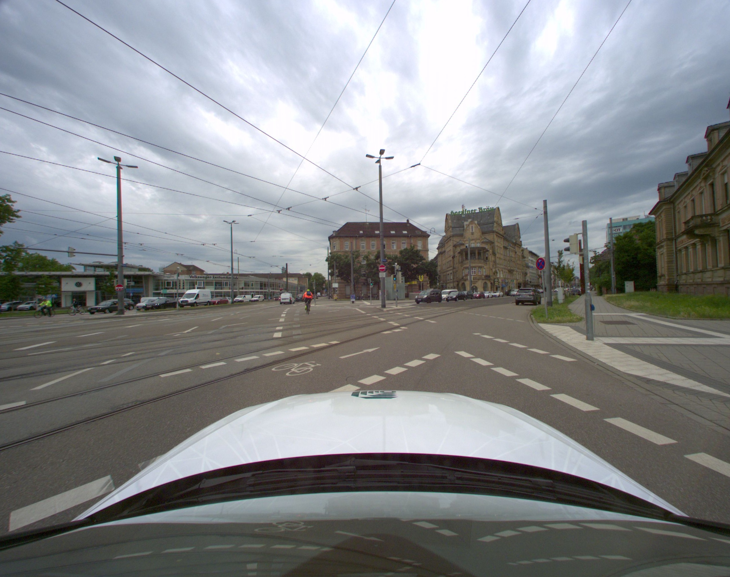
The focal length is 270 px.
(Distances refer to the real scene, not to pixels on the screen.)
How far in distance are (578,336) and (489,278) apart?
68580 mm

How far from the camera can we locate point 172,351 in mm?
7120

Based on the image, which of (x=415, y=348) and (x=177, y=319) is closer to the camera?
(x=415, y=348)

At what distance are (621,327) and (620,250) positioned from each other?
4939 cm

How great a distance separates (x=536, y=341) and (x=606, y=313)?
9.80 meters

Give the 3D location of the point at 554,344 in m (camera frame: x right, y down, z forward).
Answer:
(5.00, 1.55, 7.39)

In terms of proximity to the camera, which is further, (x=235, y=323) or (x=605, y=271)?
(x=605, y=271)

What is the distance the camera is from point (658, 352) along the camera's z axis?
612 cm

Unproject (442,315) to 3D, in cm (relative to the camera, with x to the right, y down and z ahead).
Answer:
(412, 163, 1565)

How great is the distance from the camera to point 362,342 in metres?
7.86

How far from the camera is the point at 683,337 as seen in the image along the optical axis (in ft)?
24.1

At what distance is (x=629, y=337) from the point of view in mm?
7826

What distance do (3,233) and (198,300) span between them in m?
33.1

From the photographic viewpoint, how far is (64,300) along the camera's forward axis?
57.4 metres

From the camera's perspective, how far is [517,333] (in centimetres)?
922

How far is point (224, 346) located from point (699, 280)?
124ft

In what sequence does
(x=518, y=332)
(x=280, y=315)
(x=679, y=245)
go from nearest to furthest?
(x=518, y=332) < (x=280, y=315) < (x=679, y=245)

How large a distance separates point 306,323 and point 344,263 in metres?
42.7

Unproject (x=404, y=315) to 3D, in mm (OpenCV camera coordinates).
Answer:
(2103, 1704, 16704)

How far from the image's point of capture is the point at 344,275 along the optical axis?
60.8 m

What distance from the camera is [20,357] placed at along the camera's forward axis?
692cm

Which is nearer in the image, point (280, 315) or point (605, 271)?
point (280, 315)

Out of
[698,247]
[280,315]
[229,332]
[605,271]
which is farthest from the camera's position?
[605,271]
